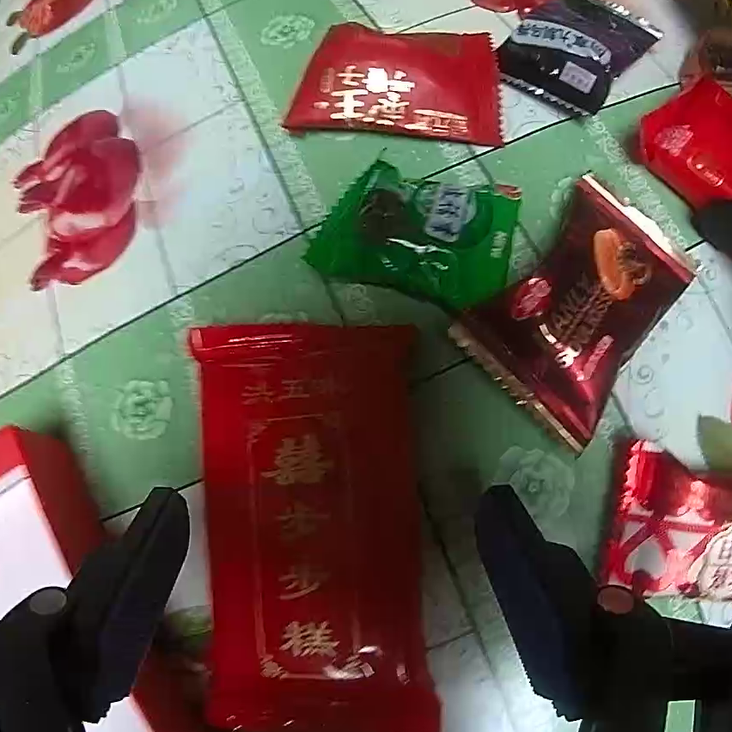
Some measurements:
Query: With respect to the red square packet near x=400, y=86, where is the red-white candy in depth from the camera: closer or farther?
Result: Closer.
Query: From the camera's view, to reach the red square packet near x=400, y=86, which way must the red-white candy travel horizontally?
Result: Left.
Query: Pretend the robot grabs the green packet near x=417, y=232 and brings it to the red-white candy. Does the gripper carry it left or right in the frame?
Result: Right.
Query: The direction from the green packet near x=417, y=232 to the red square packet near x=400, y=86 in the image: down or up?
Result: Up.
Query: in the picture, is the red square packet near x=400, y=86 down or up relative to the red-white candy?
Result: Up.
